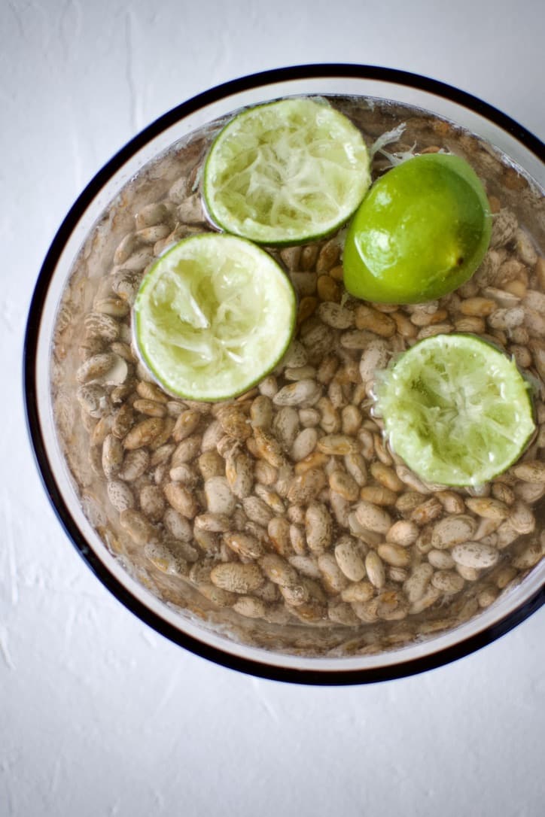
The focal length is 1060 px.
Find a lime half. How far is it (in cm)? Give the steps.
Location: (285, 171)
Endpoints: (205, 196), (365, 149)
Span in pixels = √((365 - 205)² + (196 - 149)²) = 167 px
Physical span ≈ 5.1 cm
Distance from the camera = focal length · physical span / span in pixels = 1060 · 5.1 / 167 = 32.4 cm
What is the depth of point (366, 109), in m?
0.343
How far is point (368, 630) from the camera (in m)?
0.338
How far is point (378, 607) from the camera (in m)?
0.333
